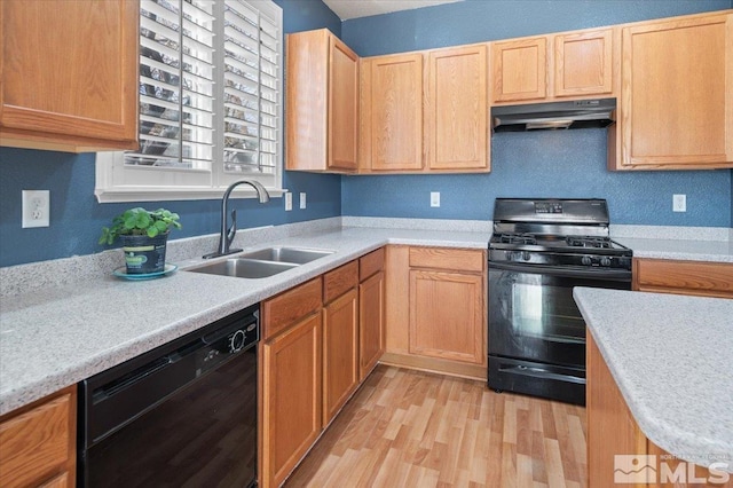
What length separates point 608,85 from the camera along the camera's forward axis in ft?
8.45

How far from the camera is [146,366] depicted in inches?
38.5

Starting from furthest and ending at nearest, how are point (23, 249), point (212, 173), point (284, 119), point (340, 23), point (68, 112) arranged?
1. point (340, 23)
2. point (284, 119)
3. point (212, 173)
4. point (23, 249)
5. point (68, 112)

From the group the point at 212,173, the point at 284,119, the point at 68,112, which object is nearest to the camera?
the point at 68,112

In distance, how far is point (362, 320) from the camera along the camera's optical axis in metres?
2.44

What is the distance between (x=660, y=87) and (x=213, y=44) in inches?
99.7

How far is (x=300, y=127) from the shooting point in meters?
2.73

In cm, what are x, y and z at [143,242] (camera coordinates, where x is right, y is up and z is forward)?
(-77, 1, 145)

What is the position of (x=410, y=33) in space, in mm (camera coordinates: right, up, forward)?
(353, 1681, 3342)

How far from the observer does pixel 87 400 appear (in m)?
0.84

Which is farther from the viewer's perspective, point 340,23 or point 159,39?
point 340,23

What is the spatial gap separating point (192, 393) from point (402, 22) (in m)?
3.20

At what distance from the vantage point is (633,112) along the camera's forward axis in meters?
2.54

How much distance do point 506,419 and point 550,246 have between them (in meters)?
1.00

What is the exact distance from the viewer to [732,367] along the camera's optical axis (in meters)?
0.71

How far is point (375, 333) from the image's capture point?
271cm

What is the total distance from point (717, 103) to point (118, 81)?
2.99 m

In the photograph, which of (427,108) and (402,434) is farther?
(427,108)

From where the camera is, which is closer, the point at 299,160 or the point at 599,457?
the point at 599,457

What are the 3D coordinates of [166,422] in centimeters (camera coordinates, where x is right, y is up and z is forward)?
(-51, -45, 106)

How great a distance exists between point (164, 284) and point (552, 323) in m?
2.08

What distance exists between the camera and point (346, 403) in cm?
240

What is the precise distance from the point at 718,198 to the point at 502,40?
1739 mm
